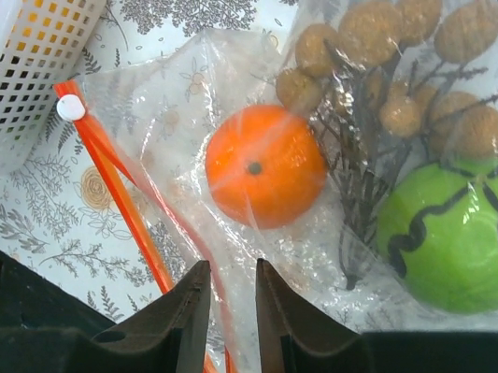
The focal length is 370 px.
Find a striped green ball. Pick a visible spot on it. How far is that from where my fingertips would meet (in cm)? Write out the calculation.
Where the fingertips would meet: at (232, 268), depth ≈ 14.9 cm
Striped green ball: at (460, 236), depth ≈ 15.8 cm
Ahead = object depth − fingertip depth = 15.8 − 14.9 = 0.9 cm
Right of the fingertips ≈ 9.9 cm
Down from the fingertips ≈ -1.3 cm
Total distance = √(ahead² + right² + down²) = √(0.9² + 9.9² + (-1.3)²) = 10.0 cm
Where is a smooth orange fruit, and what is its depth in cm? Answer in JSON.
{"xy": [263, 165], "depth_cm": 20.1}
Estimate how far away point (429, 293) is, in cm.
17.5
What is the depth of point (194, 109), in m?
0.285
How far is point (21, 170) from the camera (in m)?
0.365
